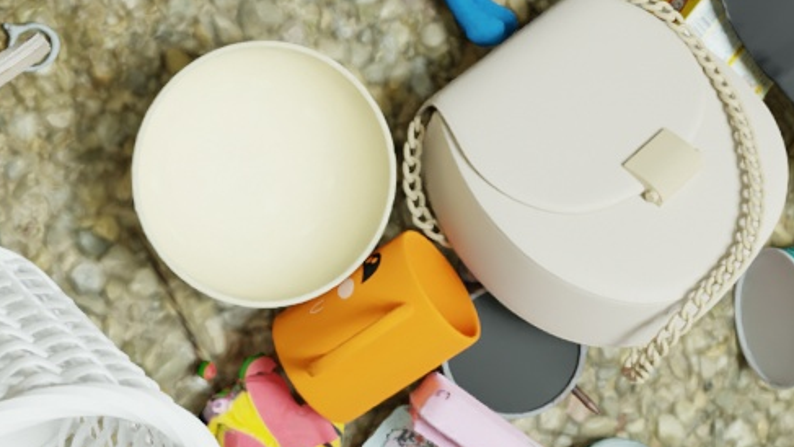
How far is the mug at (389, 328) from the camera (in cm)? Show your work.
Opposite edges: (290, 383), (458, 274)
Physical size ≈ 11.7 cm
Apparent size = √((458 - 290)² + (383 - 274)²) = 200 px
Focal length ≈ 1500 px
Depth = focal length · physical size / apparent size = 1500 · 11.7 / 200 = 87.8 cm
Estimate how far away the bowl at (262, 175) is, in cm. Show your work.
Opposite edges: (262, 40), (262, 309)
Physical size ≈ 15.7 cm
Apparent size = 309 - 40 = 269 px
Depth = focal length · physical size / apparent size = 1500 · 15.7 / 269 = 87.5 cm
